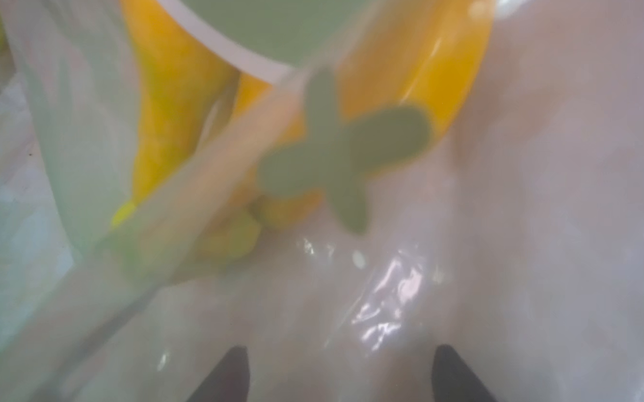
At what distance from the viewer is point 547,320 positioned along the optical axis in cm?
9.4

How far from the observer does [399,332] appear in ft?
0.348

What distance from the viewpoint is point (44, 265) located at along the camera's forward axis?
0.159 metres

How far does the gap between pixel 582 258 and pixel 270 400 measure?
108 mm

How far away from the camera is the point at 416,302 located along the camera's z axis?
0.107m

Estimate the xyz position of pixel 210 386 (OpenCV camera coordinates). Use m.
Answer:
(-0.026, 0.040, 0.081)

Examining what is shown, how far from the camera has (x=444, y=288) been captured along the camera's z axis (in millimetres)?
105

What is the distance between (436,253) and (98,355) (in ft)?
0.442

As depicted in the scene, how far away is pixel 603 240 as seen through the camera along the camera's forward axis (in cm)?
9.4

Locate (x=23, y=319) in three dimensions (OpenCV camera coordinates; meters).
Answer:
(-0.129, 0.048, 0.154)

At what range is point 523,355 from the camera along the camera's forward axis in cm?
9.4

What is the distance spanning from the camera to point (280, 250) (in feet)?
0.415

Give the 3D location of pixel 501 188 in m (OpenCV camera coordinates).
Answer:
(0.062, -0.004, 0.107)

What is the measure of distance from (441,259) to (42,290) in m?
0.171

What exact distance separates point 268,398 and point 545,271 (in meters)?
0.097

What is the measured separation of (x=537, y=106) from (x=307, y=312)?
0.108 m

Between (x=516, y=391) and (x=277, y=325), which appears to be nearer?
(x=516, y=391)

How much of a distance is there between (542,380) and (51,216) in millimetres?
211

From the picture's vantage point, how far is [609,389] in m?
0.086

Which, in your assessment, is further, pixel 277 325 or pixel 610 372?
pixel 277 325
